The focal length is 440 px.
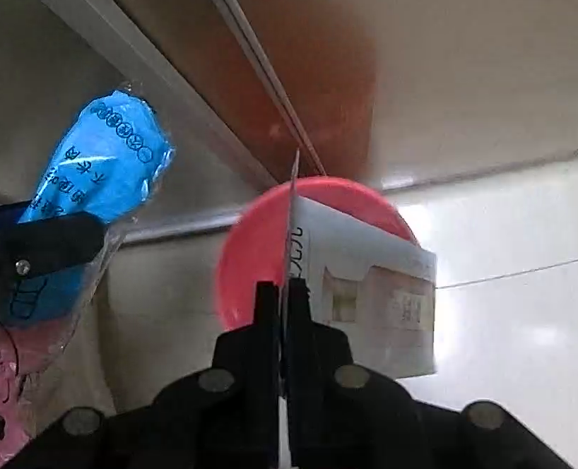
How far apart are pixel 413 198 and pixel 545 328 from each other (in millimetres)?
309

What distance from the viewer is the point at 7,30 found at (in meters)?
0.182

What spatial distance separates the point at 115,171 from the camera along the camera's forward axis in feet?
0.495

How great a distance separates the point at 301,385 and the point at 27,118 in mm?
291

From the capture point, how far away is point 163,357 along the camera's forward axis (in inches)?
26.95

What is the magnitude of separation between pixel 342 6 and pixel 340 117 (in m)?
0.149

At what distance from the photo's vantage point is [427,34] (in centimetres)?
28.2

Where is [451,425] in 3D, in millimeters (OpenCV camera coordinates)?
(31, 38, 75)

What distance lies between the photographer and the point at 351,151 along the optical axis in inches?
18.64

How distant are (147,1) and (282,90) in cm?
14.5

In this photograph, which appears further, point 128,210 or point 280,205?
point 280,205

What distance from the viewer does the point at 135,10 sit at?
20.4 centimetres

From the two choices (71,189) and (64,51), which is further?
(64,51)

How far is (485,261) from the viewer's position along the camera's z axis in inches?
25.02

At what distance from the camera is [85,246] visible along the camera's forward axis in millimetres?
120

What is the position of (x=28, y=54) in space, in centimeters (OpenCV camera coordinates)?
(-15.6, -10.3, 20.7)

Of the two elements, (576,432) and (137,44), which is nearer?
(137,44)
